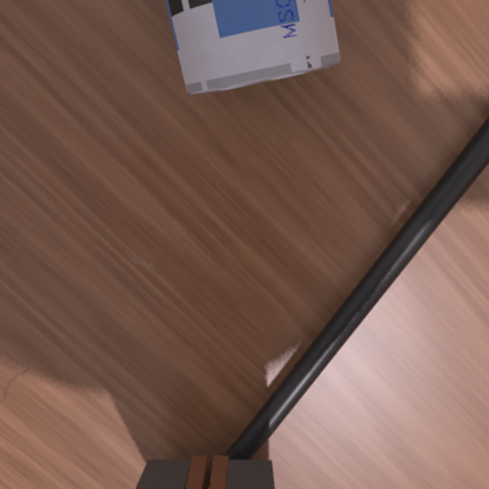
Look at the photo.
Prompt: Determine the left-right offset of the surface at <107, 10> from the fingertips. I need it in inches.
Response: 0.5 in left

Prompt: Along the direction of approach, how far does the surface at <107, 10> lie ahead of the tips? I need it in inches.
Response: around 0.2 in

Prompt: How far is the surface at <79, 37> from my fingertips? I need it in inches.
Response: around 2.7 in

Prompt: Looking at the wrist feed, should the fingers be moved up or down to point at the surface at <107, 10>?
Response: up

